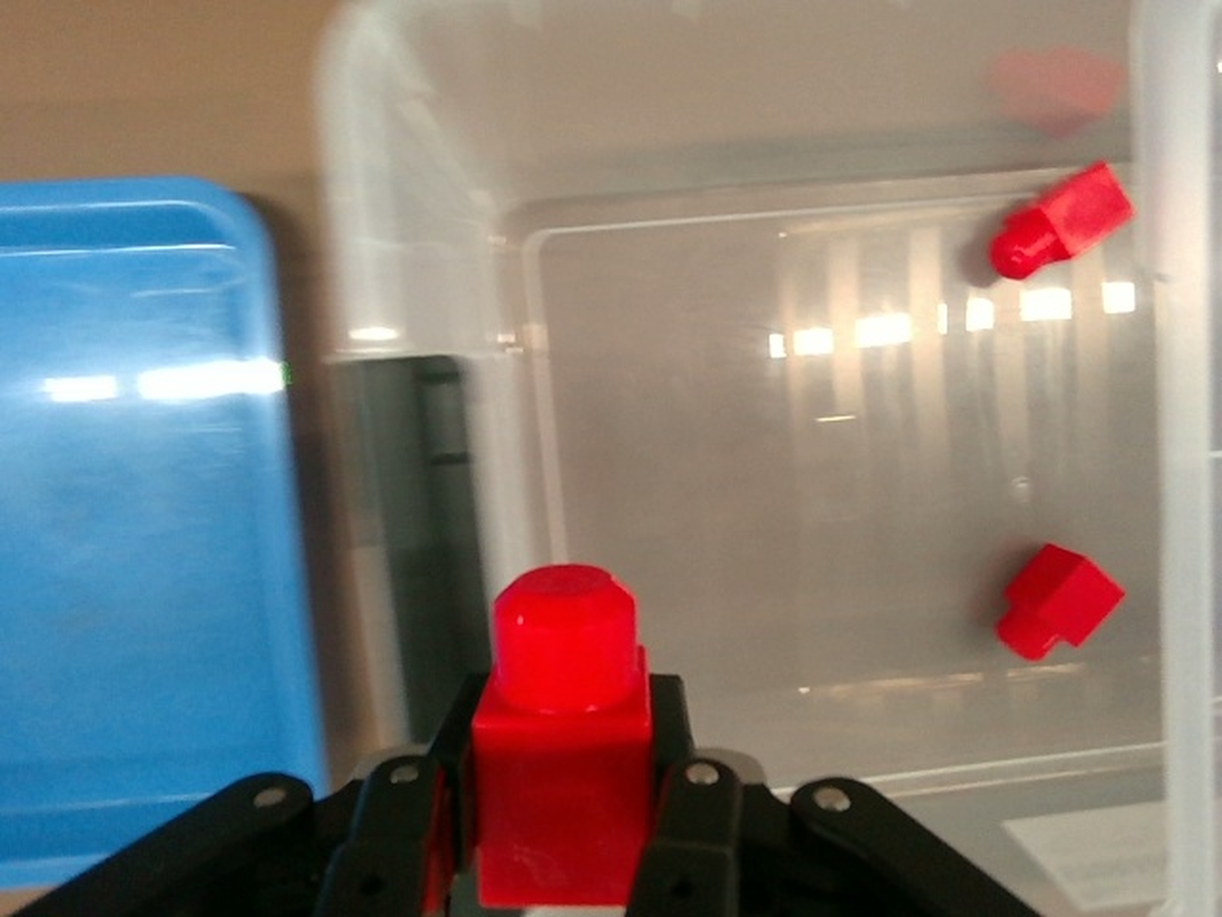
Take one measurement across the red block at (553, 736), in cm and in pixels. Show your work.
Real size ≈ 2.9 cm
Edge pixels: (474, 736), (650, 736)
Size in the image = 650 − 474 = 176 px
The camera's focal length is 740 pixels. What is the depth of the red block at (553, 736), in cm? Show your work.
Depth = focal length × real size / size in the image = 740 × 2.9 / 176 = 12.2 cm
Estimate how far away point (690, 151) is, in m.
0.337
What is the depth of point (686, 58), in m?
0.269
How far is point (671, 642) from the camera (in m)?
0.385
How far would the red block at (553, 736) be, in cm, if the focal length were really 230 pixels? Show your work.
Depth = focal length × real size / size in the image = 230 × 2.9 / 176 = 3.8 cm
